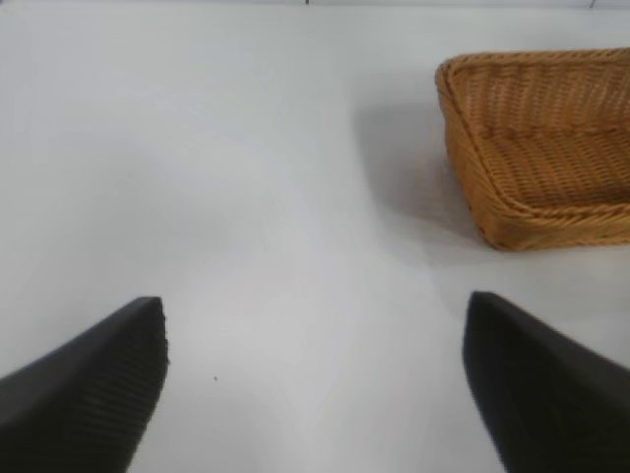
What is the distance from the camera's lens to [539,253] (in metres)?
0.45

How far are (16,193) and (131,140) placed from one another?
0.11 m

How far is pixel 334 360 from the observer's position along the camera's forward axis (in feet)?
1.25

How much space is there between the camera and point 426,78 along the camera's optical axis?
1.940 feet

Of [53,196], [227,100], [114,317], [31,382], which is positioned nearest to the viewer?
[31,382]

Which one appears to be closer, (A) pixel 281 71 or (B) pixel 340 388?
(B) pixel 340 388

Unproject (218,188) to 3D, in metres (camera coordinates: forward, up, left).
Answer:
(0.476, 0.032, 0.097)

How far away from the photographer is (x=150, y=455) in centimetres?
33.2

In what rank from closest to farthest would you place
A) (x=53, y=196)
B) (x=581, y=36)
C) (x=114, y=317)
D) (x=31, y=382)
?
(x=31, y=382) → (x=114, y=317) → (x=53, y=196) → (x=581, y=36)

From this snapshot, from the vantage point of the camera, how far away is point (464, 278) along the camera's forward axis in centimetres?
43.2

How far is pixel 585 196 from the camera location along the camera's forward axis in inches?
18.72

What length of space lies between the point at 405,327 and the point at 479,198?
0.12 metres

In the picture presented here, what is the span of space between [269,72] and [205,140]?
0.13 m

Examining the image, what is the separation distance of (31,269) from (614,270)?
490 millimetres

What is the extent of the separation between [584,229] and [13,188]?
18.93 inches

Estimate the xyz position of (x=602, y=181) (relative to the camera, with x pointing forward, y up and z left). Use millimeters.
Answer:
(489, 39, -268)

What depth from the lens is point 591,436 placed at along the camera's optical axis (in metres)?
0.07

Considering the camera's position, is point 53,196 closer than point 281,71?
Yes

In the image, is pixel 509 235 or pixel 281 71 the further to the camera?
pixel 281 71

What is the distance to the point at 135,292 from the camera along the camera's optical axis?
40.6cm

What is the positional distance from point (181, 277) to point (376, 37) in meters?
0.40

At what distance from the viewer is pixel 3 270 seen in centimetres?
41.2

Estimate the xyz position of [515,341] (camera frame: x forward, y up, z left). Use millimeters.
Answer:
(98, -23, -37)
